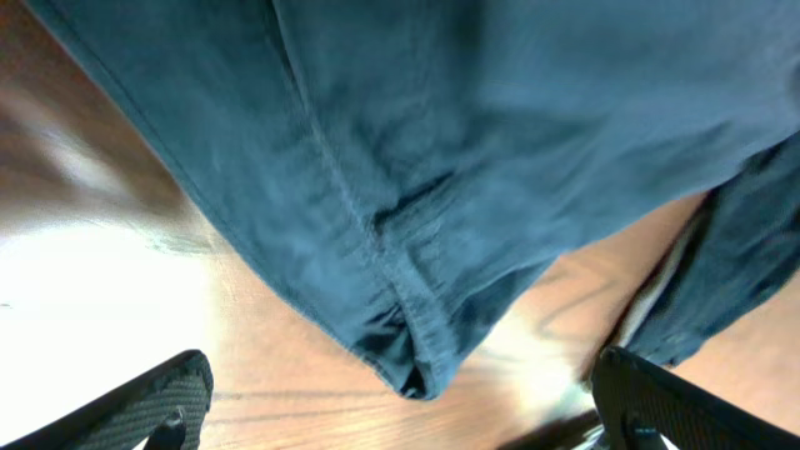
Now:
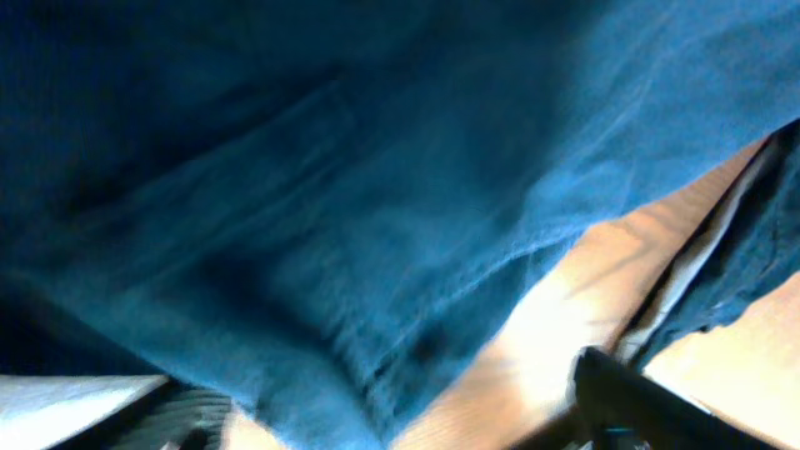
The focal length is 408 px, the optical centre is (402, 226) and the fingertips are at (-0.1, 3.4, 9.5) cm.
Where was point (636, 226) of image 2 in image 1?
[601, 267]
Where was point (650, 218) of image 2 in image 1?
[611, 262]
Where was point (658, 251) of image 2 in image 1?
[619, 288]
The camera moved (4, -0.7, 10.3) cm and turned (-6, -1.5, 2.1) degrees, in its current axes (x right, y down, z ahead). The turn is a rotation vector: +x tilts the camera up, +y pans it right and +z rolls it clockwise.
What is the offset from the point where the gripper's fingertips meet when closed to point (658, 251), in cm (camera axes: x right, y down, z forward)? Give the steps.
Match in image 1: (619, 288)
Lens distortion: small
Corrected for the turn = (619, 288) rotated by (6, 1.5, -2.1) degrees = (632, 237)
Disparity in x = 632 - 658 = -26 px
Pixels from centre = 632 - 402 = 230 px
Depth = (focal length · move right - pixels from centre · move ahead) / disparity = (408 · 4 - 230 · 10.3) / (-26) = (1632 - 2369) / (-26) = -737 / (-26) = 28.3 cm
Right of the camera ≈ 18.0 cm
Down from the camera ≈ 1.8 cm
Offset = (right, down, depth) - fingertips = (18.0, 1.8, 28.3) - (-0.1, 3.4, 9.5) = (18.1, -1.6, 18.8) cm
Would closing now pinch that exact spot? no
